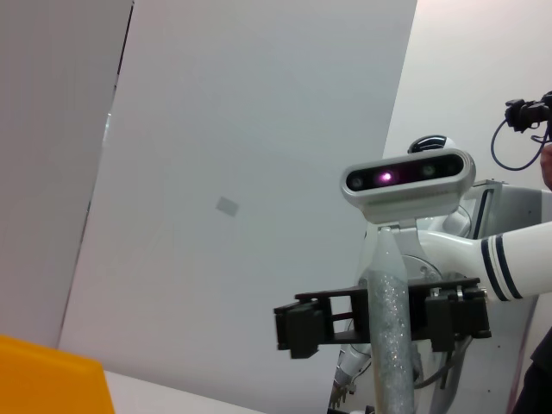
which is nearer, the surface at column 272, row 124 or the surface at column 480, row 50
surface at column 272, row 124

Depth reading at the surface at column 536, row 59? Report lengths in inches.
89.6

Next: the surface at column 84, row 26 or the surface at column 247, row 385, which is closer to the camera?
surface at column 84, row 26

